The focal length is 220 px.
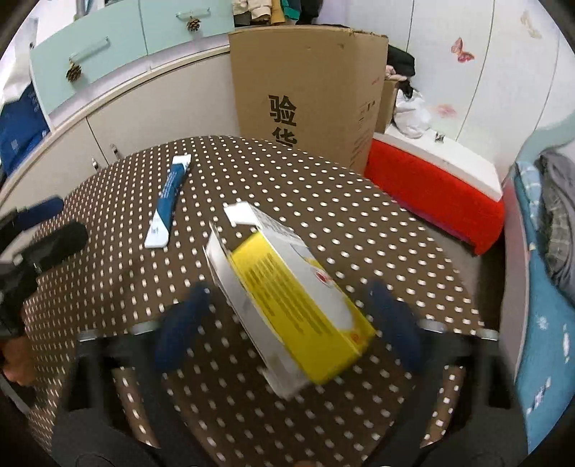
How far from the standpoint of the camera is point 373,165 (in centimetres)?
95.4

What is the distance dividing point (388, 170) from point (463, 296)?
0.916m

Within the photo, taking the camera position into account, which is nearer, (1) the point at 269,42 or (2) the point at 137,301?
(2) the point at 137,301

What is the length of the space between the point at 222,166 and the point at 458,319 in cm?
24.7

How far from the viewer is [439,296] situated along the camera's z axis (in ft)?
0.399

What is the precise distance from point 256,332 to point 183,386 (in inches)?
2.70

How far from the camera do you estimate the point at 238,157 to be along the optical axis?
222 millimetres

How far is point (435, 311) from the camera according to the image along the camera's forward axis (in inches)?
4.55

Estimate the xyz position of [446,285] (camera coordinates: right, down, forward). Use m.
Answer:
(0.115, 0.047, 0.126)

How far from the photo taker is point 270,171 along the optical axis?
8.09 inches

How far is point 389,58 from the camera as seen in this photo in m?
0.662

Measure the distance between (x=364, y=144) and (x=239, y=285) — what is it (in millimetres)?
785

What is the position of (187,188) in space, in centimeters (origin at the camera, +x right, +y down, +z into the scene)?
(-9.7, -3.2, 19.6)

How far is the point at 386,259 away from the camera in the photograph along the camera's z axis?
0.144 m

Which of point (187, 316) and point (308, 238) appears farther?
point (308, 238)

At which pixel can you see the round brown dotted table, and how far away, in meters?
(323, 201), 0.179 meters

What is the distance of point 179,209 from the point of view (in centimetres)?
17.9

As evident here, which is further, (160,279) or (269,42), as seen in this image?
(269,42)
